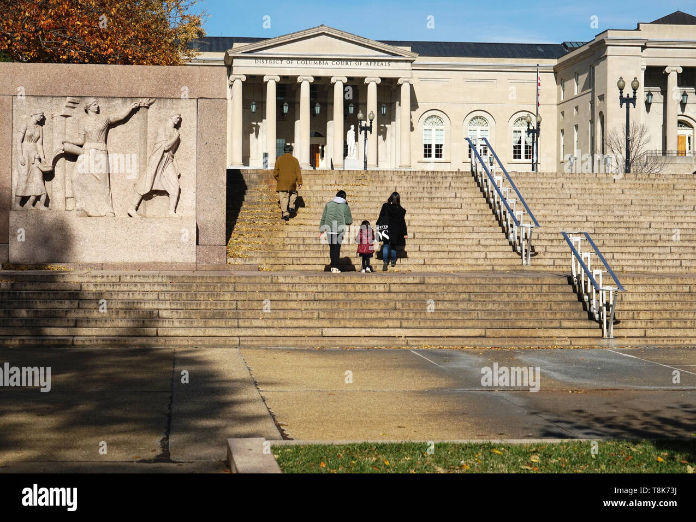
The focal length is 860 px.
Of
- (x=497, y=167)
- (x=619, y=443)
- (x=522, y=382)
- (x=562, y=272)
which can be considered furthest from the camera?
(x=497, y=167)

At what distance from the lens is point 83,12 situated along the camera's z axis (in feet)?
94.7

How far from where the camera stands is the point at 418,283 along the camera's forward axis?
605 inches

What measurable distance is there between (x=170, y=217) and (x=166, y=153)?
1.31 m

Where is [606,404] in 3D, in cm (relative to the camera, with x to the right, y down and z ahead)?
(274, 153, 914)

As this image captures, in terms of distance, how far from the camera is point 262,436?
7.43 metres

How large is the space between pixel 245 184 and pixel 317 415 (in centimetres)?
1615

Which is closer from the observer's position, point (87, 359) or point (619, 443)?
point (619, 443)

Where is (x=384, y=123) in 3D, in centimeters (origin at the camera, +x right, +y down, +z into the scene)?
(320, -1202, 7550)

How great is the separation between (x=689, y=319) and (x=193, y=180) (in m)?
9.98

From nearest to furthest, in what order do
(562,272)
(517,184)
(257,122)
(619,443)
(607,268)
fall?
(619,443), (607,268), (562,272), (517,184), (257,122)

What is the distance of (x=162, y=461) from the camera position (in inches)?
260

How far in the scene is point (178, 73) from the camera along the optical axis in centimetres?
1791

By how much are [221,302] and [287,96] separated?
205ft

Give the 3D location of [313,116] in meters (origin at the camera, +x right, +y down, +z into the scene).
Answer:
(-3.05, -12.61, 75.32)

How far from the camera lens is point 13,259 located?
17.2 m

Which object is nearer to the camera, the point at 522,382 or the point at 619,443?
the point at 619,443

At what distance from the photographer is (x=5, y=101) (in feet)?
56.6

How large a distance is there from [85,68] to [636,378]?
40.7ft

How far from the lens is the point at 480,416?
27.9 ft

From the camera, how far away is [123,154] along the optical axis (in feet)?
57.5

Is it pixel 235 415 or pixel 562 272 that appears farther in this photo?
pixel 562 272
